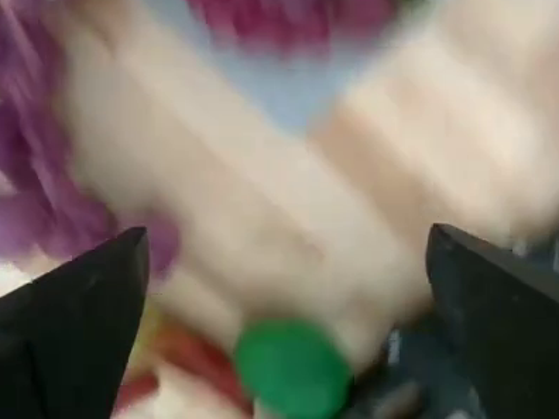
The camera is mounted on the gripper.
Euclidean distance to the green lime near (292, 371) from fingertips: 23 centimeters
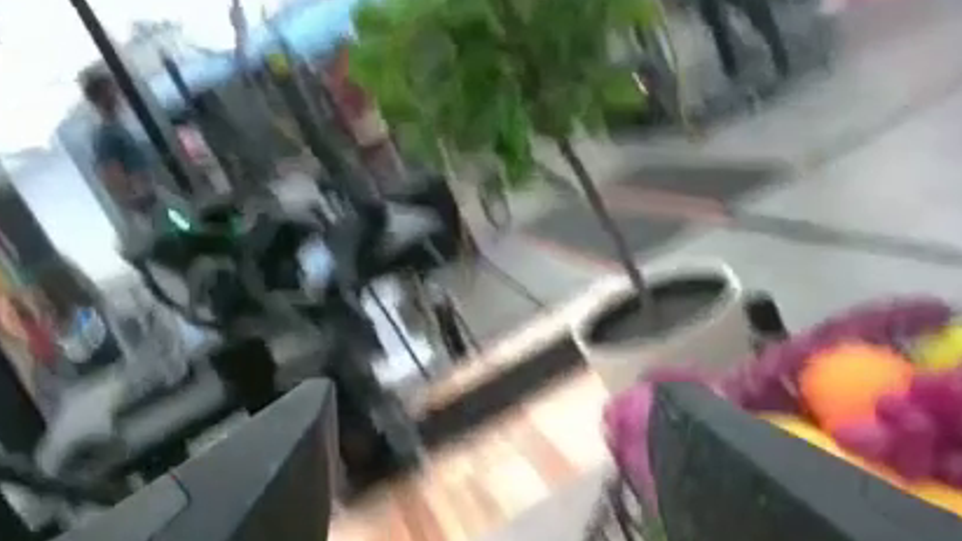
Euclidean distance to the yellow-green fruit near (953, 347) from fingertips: 40 centimeters
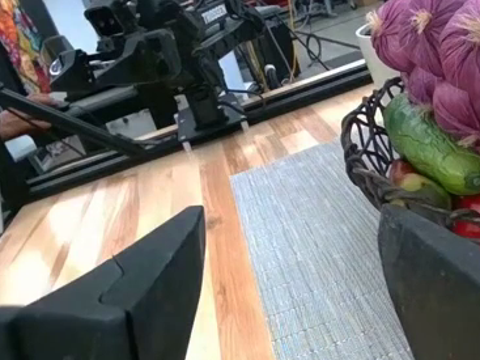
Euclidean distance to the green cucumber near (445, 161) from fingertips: 18 centimeters
